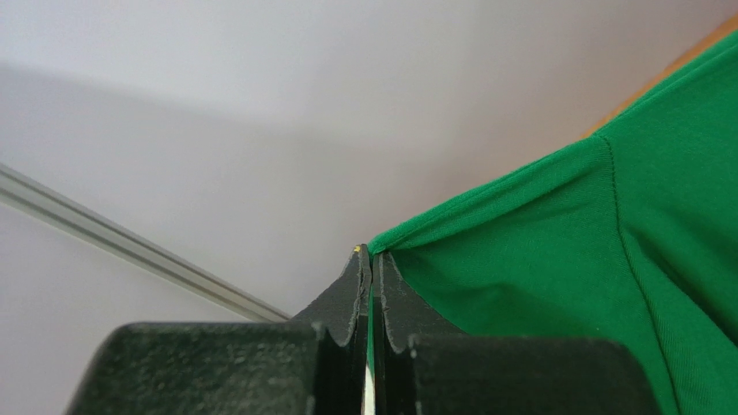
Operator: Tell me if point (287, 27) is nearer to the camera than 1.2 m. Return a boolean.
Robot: true
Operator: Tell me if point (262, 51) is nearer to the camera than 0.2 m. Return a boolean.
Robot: false
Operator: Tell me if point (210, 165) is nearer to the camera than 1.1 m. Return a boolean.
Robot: true
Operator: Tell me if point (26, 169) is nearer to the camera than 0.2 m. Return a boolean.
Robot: false
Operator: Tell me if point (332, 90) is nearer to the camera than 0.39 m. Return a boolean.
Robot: false
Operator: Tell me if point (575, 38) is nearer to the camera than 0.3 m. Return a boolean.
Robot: false
